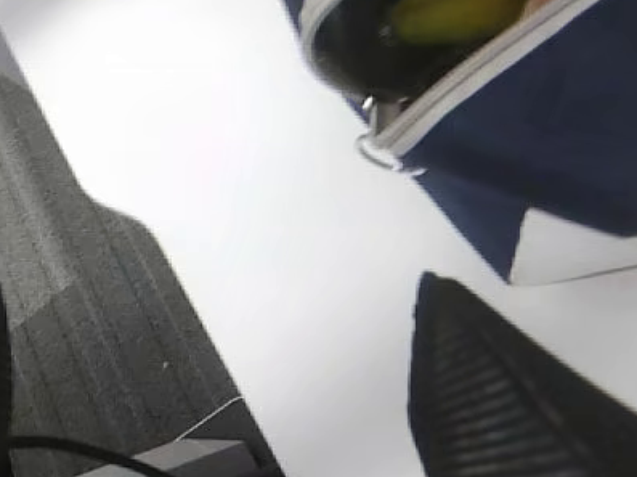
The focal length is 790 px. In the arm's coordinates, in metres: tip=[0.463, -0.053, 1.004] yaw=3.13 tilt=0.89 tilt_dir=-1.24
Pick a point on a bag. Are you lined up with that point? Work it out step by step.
Bag: at (581, 124)
Going straight down, the gripper lands at: (423, 439)
Error right in the image ≈ 0.067 m
Error up in the image ≈ 0.062 m
Image right, in the arm's axes = (cos(yaw), sin(yaw)) = (cos(3.13), sin(3.13)) = (-1.000, 0.012)
Image up, in the arm's axes = (-sin(yaw), cos(yaw)) = (-0.012, -1.000)
Move = error right · image right + error up · image up = 0.067 · (-1.000, 0.012) + 0.062 · (-0.012, -1.000) = (-0.068, -0.061) m
Target = tip + move = (0.463, -0.053) + (-0.068, -0.061) = (0.395, -0.114) m
Length of the move = √((-0.068)² + (-0.061)²) = 0.091 m
Lined up (within 0.02 m)? 0.091 ≥ 0.02, so no
